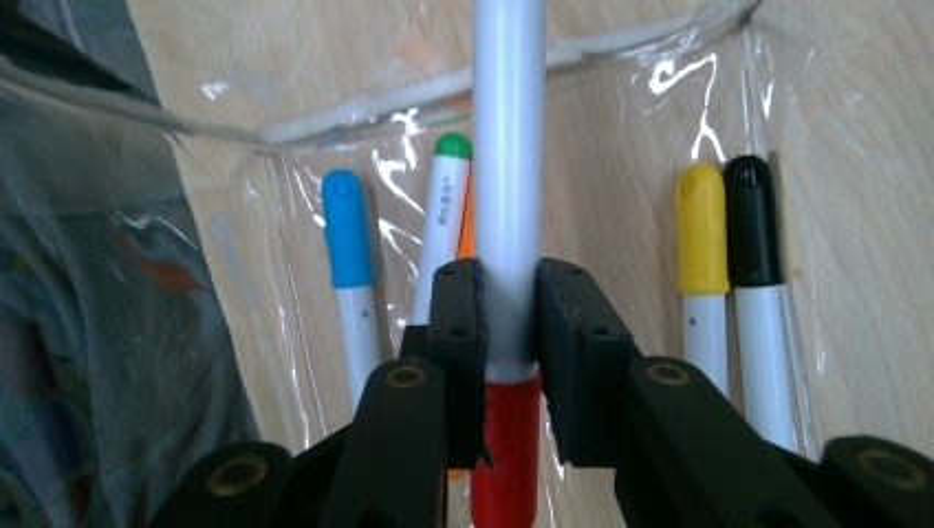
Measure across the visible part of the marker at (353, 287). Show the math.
Physical size ≈ 1.4 cm
Opposite edges: (336, 290), (371, 286)
Size in the image = sqrt((371 - 336)^2 + (290 - 286)^2) = 35 px
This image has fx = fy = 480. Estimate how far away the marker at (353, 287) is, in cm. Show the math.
Depth = focal length * physical size / size in the image = 480 * 1.4 / 35 = 19.2 cm
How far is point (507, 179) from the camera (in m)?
0.11
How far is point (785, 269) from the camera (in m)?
0.18
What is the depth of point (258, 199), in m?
0.21
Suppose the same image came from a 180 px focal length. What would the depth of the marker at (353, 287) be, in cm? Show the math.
Depth = focal length * physical size / size in the image = 180 * 1.4 / 35 = 7.2 cm
